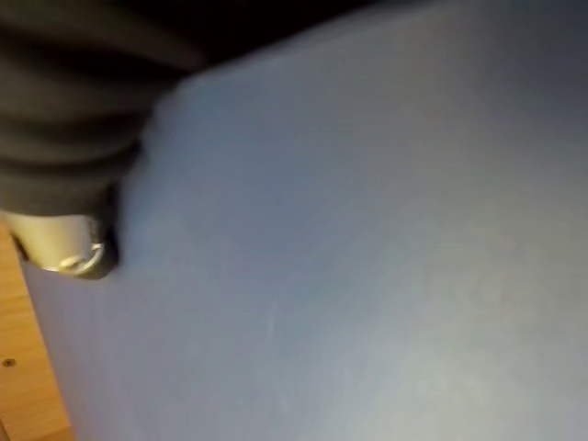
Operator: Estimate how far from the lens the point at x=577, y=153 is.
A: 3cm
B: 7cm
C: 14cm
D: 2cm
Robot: B
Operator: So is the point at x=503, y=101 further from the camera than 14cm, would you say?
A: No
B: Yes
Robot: A
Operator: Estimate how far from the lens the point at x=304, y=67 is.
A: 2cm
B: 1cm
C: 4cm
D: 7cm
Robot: D
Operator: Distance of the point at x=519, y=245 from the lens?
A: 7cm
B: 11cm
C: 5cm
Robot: A
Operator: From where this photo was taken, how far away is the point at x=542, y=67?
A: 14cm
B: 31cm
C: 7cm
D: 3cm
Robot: C
